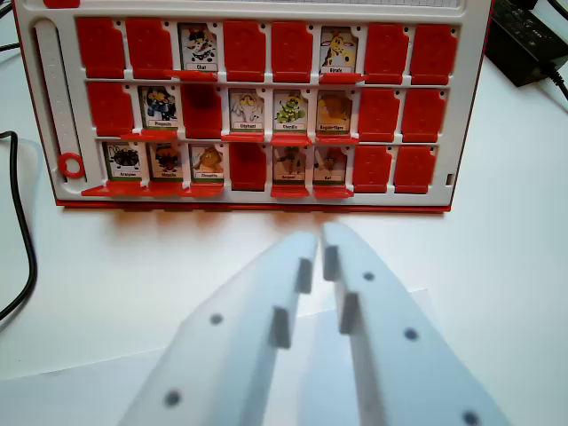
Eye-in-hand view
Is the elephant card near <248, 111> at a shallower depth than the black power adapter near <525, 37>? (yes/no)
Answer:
yes
